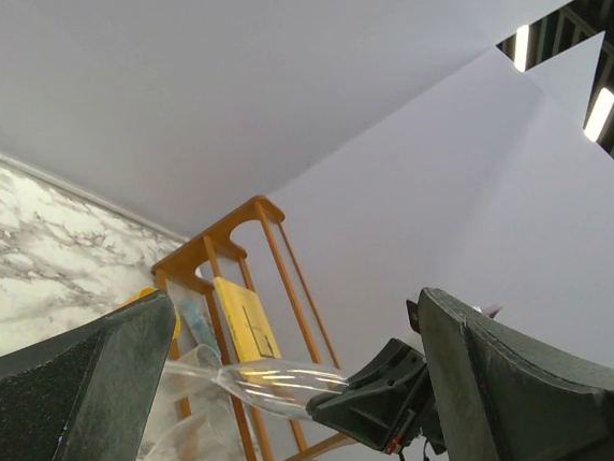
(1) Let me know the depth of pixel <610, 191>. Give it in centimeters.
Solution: 79.2cm or so.
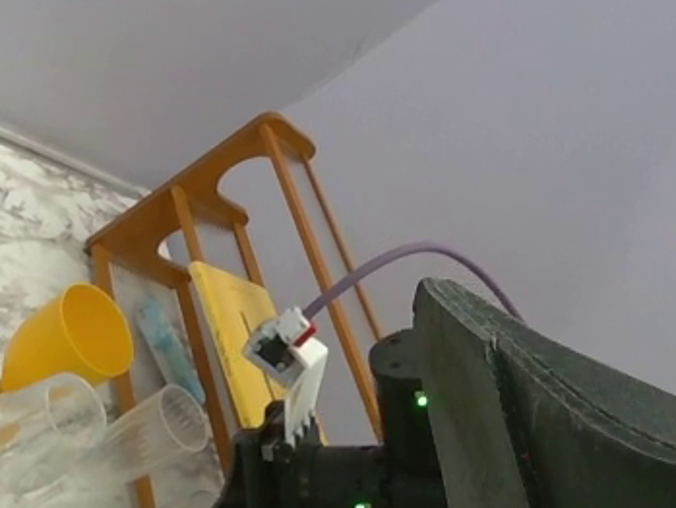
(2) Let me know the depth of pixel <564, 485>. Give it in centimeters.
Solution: 8.9cm or so.
